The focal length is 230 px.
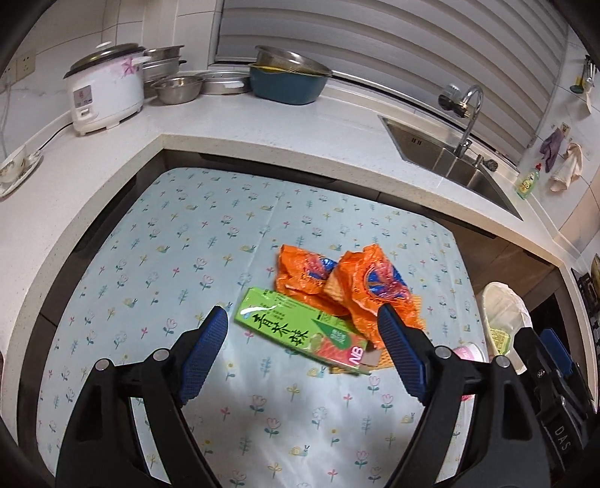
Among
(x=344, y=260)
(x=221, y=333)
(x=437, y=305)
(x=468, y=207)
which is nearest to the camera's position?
(x=221, y=333)

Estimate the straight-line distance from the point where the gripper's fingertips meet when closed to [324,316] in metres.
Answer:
0.138

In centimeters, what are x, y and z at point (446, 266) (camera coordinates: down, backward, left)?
(4.5, -38.9, -28.5)

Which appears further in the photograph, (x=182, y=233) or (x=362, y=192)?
(x=362, y=192)

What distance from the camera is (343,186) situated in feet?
1.544

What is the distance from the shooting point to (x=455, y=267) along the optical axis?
1.292 feet

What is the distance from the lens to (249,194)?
42.1cm

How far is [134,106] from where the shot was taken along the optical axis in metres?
0.432

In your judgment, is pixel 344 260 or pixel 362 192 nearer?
pixel 344 260

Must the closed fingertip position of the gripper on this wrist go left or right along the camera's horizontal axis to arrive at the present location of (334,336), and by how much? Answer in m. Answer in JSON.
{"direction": "right", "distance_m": 0.037}

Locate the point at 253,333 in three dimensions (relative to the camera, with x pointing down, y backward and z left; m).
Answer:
(0.106, -0.256, 0.056)

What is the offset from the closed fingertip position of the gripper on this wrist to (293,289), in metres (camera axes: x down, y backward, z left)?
(0.021, -0.148, 0.008)

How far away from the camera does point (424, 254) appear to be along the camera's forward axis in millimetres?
400

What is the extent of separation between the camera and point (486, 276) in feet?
2.111

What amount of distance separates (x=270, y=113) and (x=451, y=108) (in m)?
0.579

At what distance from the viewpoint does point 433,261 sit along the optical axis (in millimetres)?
391

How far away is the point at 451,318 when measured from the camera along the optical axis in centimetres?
31.2

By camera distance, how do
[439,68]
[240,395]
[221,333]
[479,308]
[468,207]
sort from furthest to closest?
[439,68], [468,207], [479,308], [240,395], [221,333]

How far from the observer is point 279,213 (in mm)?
399

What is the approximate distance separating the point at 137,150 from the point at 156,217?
156 mm

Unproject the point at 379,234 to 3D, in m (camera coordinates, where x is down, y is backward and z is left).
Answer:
(-0.017, -0.410, -0.145)

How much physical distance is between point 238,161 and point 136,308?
0.344 m

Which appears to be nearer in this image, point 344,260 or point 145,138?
point 344,260

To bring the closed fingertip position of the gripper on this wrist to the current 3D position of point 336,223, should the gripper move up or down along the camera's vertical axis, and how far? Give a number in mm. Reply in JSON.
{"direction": "up", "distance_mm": 72}

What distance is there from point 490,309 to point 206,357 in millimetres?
703

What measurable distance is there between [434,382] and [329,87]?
98.6 cm

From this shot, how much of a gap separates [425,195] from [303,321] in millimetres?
387
